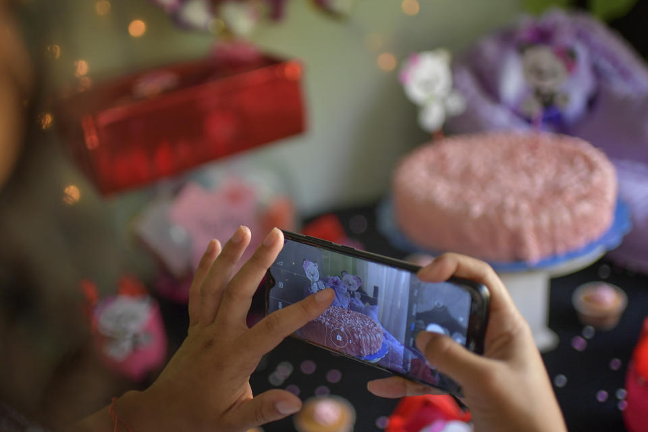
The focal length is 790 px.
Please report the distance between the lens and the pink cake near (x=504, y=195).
87.0 cm.
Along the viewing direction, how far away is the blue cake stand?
86.5 cm.
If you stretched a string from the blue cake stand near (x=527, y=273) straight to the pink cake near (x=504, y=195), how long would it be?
8.8 cm.
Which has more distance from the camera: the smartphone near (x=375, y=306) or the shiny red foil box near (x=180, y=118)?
The shiny red foil box.
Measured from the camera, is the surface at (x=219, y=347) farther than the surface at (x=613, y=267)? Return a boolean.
False
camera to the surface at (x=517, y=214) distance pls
83.5 cm.
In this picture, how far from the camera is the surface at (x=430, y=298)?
51.0 cm.
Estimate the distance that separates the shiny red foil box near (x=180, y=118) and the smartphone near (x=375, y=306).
42.4 cm.
